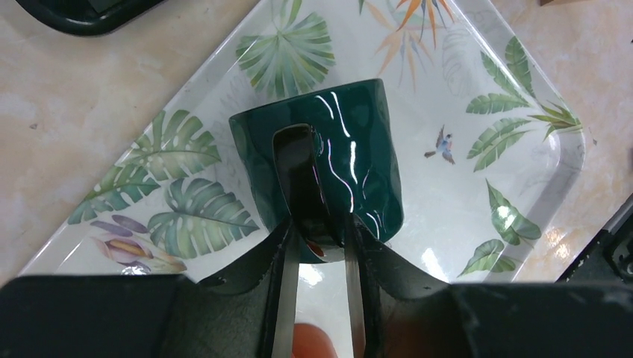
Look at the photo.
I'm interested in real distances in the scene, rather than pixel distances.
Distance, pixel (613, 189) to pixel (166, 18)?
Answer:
around 455 mm
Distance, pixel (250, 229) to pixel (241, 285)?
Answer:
around 162 mm
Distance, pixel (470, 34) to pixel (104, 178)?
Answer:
around 293 mm
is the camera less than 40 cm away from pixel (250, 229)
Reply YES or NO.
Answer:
YES
